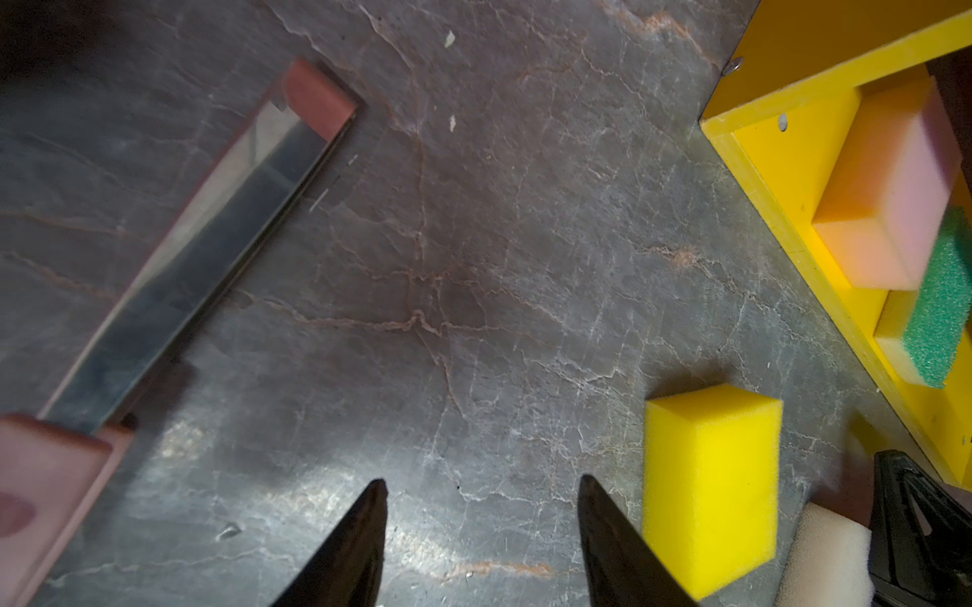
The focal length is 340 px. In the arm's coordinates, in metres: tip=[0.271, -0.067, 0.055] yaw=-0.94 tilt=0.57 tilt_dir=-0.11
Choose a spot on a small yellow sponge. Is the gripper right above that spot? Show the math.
Small yellow sponge: at (714, 428)
Where the gripper would land: (431, 429)
Gap right in the image ≈ 0.129 m
Gap up in the image ≈ -0.010 m
Image right, in the arm's axes = (cos(yaw), sin(yaw)) = (cos(-0.94), sin(-0.94)) = (0.590, -0.808)
Image up, in the arm's axes = (-sin(yaw), cos(yaw)) = (0.808, 0.590)
Move = gap right × image right + gap up × image up = 0.129 × (0.590, -0.808) + (-0.010) × (0.808, 0.590) = (0.068, -0.110) m
Target = tip + move = (0.271, -0.067) + (0.068, -0.110) = (0.339, -0.177) m
Length of the move = √(0.068² + (-0.110)²) = 0.129 m
Lined up (within 0.02 m)? 0.129 ≥ 0.02, so no
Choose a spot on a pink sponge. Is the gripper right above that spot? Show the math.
Pink sponge: at (879, 175)
Where the gripper would land: (431, 429)
Gap right in the image ≈ 0.259 m
Gap up in the image ≈ 0.113 m
Image right, in the arm's axes = (cos(yaw), sin(yaw)) = (cos(-0.94), sin(-0.94)) = (0.590, -0.808)
Image up, in the arm's axes = (-sin(yaw), cos(yaw)) = (0.808, 0.590)
Move = gap right × image right + gap up × image up = 0.259 × (0.590, -0.808) + 0.113 × (0.808, 0.590) = (0.244, -0.143) m
Target = tip + move = (0.271, -0.067) + (0.244, -0.143) = (0.515, -0.210) m
Length of the move = √(0.244² + (-0.143)²) = 0.283 m
Lined up (within 0.02 m)? 0.283 ≥ 0.02, so no
